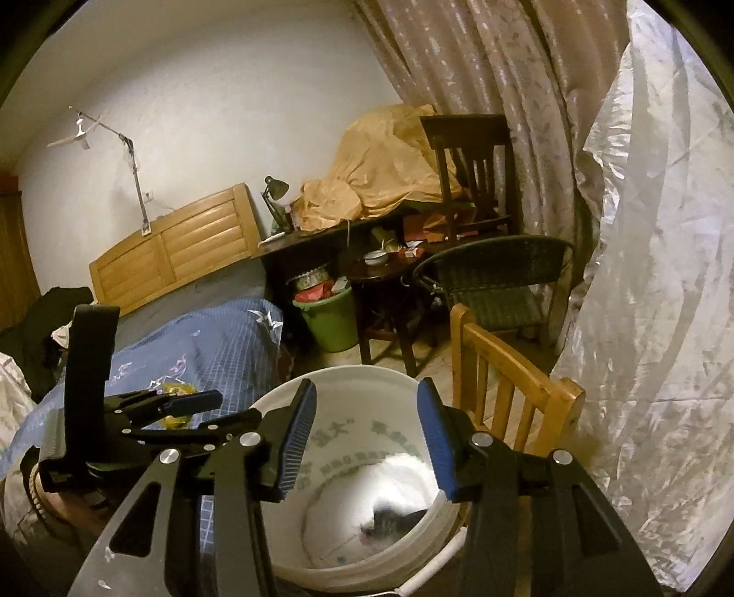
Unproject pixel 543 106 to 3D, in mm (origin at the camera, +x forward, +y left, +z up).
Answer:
(593, -575, 673)

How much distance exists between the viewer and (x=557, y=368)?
13.34 inches

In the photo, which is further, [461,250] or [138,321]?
[138,321]

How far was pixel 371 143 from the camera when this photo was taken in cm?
131.9

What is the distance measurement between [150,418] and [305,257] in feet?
4.159

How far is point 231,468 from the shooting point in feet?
0.204

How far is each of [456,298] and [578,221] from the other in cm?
54.3

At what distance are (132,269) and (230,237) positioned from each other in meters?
0.834

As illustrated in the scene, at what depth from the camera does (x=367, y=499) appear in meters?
0.339

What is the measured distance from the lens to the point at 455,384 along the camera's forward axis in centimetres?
45.5

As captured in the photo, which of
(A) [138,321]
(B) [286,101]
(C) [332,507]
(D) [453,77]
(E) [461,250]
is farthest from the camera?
(B) [286,101]

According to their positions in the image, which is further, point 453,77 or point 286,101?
point 286,101

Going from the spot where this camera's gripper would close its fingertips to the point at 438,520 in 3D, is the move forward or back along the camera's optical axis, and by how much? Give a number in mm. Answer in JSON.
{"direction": "forward", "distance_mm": 24}

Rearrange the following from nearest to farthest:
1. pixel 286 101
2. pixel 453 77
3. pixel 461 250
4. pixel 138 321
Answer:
pixel 461 250 < pixel 453 77 < pixel 138 321 < pixel 286 101

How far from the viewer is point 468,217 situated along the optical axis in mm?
1056

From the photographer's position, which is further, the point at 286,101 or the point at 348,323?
the point at 286,101

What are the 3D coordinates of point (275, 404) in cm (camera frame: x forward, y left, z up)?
(32.7, 11.4, -11.4)

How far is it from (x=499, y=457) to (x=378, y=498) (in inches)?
13.59

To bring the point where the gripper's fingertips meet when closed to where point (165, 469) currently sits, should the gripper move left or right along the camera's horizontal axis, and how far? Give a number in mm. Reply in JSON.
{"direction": "left", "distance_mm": 58}

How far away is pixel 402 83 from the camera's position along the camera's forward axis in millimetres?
1403

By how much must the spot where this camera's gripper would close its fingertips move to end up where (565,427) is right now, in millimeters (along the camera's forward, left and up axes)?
(79, -192, -74)

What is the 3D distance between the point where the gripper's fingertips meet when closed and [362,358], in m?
1.113

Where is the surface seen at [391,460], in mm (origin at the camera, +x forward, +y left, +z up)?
(375, -35, -216)

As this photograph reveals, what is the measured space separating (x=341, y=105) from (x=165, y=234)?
155.7 centimetres

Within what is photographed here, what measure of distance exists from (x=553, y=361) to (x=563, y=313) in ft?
0.654

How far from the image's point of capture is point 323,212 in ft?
4.634

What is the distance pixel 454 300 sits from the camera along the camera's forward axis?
37.28 inches
